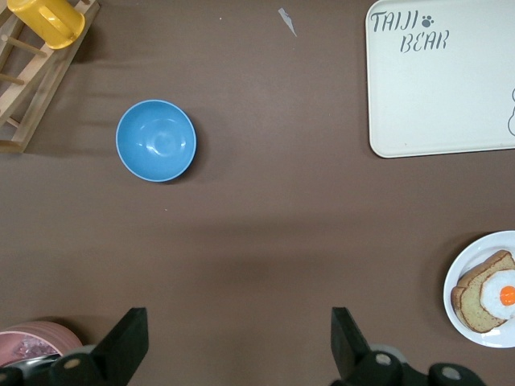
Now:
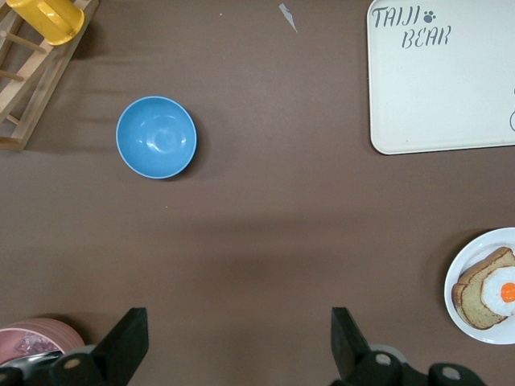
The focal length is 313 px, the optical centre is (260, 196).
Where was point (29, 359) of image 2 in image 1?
[28, 363]
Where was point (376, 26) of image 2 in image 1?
[375, 31]
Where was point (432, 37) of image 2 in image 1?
[430, 41]
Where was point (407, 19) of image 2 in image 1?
[405, 24]
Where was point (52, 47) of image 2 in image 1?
[53, 50]
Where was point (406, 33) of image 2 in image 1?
[405, 37]
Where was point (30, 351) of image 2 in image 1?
[28, 355]
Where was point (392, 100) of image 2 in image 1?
[391, 104]
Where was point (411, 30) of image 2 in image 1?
[410, 35]
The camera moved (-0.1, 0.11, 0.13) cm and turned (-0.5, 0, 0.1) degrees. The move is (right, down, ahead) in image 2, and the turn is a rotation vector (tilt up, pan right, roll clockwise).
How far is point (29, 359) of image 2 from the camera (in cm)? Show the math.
Match in image 1: (28, 363)
Lens distortion: small
Without the rotation = (28, 363) rotated by (0.5, 0, -0.1) degrees = (29, 360)
Shift in y = 360 - 359 = 1 px, too small to triangulate
Depth by eye ≈ 58.6 cm
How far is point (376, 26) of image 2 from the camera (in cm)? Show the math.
Match in image 1: (375, 31)
Lens distortion: small
Without the rotation = (375, 31) rotated by (0.5, 0, -0.1) degrees = (375, 27)
Shift in x = 375 - 376 = -1 px, too small to triangulate
Depth by eye ≈ 53.0 cm
